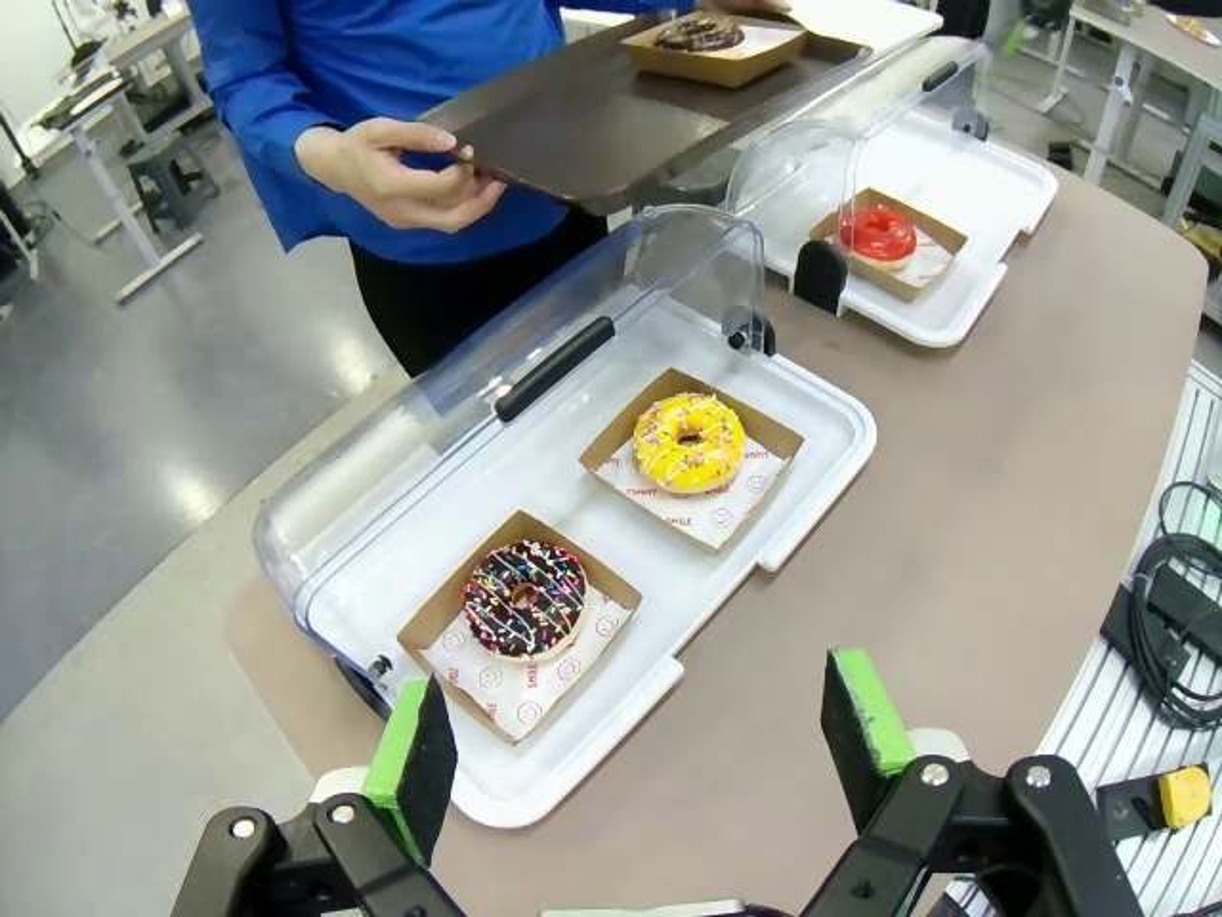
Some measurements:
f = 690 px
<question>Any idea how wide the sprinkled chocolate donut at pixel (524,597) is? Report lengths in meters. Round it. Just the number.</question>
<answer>0.09</answer>
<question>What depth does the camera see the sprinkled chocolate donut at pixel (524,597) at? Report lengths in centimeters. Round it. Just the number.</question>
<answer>50</answer>
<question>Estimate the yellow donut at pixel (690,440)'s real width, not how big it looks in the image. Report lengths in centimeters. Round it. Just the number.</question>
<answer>9</answer>
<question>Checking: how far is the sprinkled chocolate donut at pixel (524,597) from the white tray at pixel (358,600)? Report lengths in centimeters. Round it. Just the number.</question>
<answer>16</answer>
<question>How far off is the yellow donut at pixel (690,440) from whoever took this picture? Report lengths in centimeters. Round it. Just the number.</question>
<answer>58</answer>
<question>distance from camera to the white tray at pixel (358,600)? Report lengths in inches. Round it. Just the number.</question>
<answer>22</answer>
